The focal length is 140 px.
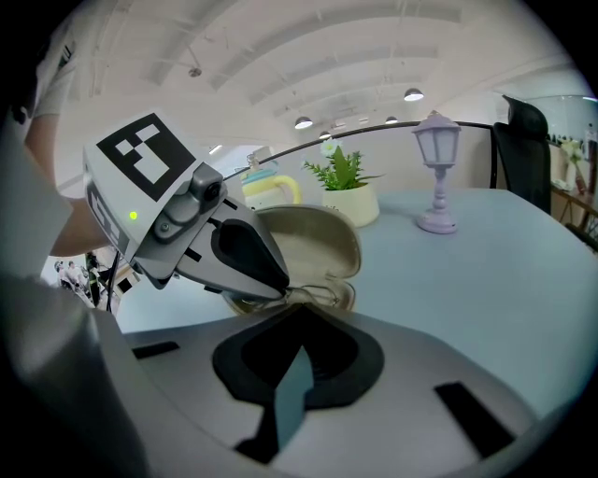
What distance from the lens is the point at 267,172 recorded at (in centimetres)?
34.9

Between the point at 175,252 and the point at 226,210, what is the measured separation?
0.204 feet

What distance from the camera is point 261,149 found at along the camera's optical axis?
14.773 feet

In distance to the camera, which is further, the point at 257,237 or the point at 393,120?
the point at 393,120

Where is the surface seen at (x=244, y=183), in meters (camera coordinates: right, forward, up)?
(-0.157, 0.352, 0.143)

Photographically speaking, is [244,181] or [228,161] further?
[228,161]

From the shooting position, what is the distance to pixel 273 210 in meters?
0.161

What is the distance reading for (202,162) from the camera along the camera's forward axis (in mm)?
88

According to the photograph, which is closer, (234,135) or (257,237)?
(257,237)

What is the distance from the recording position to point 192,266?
86 millimetres

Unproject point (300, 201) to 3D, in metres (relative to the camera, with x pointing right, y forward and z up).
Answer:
(-0.005, 0.366, 0.093)

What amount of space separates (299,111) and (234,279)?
18.919 feet

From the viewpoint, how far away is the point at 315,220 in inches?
6.30

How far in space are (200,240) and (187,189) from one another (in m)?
0.041

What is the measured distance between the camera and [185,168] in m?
0.076

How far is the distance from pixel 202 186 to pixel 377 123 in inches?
261.98

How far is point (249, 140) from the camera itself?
3587 millimetres
